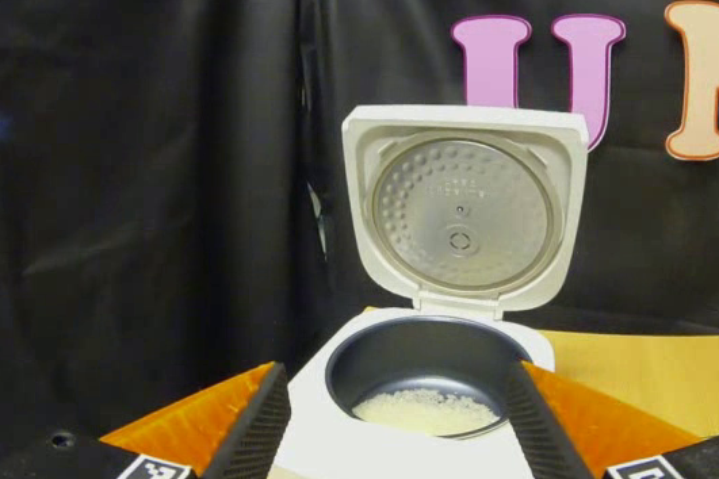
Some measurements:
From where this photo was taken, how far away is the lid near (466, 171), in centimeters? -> approx. 38.7 cm
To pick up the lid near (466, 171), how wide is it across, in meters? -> approx. 0.222 m
